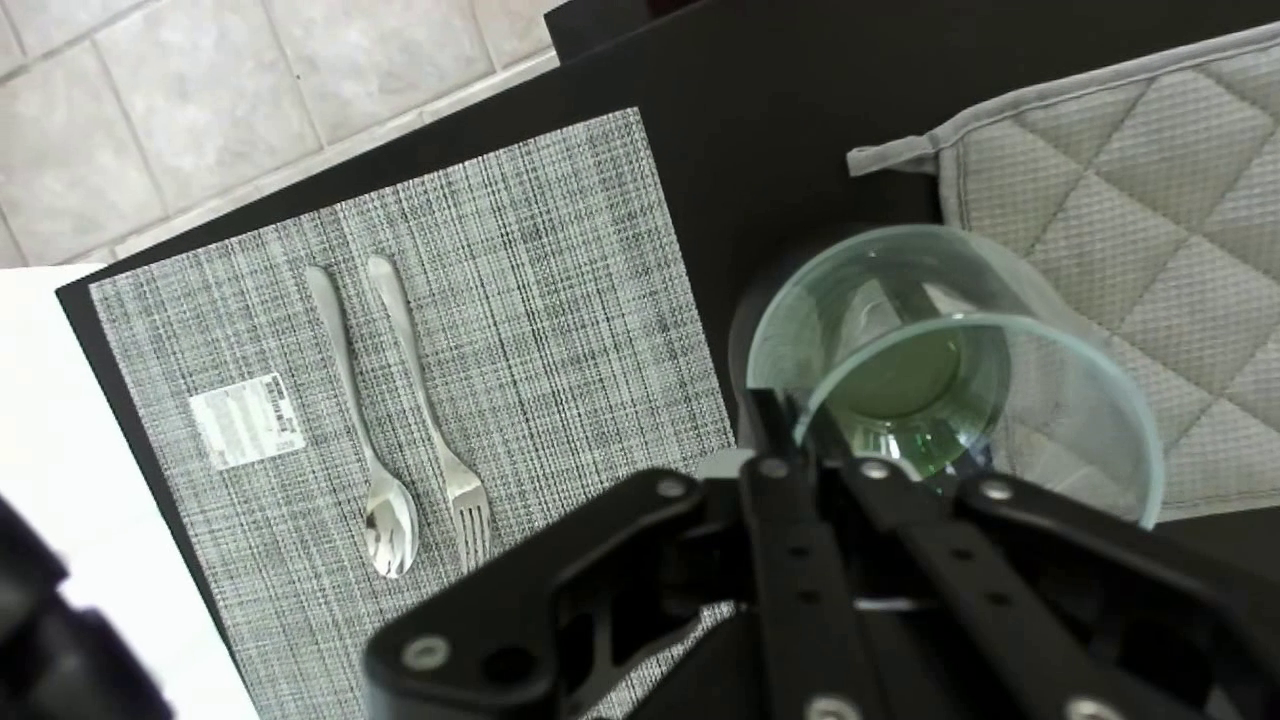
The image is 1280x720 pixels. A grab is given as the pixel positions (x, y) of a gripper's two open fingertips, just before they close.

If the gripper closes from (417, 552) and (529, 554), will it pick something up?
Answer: No

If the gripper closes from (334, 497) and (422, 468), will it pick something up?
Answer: No

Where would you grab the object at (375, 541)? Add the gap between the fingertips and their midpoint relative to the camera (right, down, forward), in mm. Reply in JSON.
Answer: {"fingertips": [[361, 539], [435, 509]], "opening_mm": 51, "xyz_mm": [-138, 91, 409]}

